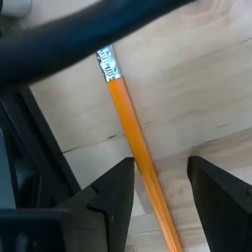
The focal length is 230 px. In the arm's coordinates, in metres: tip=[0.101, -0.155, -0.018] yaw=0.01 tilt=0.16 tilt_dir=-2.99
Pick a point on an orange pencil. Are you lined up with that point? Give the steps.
Orange pencil: at (131, 133)
Where the gripper would land: (164, 167)
Error right in the picture ~ -0.015 m
Error up in the picture ~ 0.018 m
Picture right, in the arm's axes = (cos(yaw), sin(yaw)) = (cos(0.01), sin(0.01)) = (1.000, 0.010)
Picture up, in the arm's axes = (-sin(yaw), cos(yaw)) = (-0.010, 1.000)
Move = error right * picture right + error up * picture up = -0.015 * (1.000, 0.010) + 0.018 * (-0.010, 1.000) = (-0.015, 0.018) m
Goal = tip + move = (0.101, -0.155) + (-0.015, 0.018) = (0.086, -0.137) m
Length of the move = sqrt((-0.015)**2 + 0.018**2) = 0.023 m
Lined up (within 0.02 m)? 0.023 >= 0.02, so no
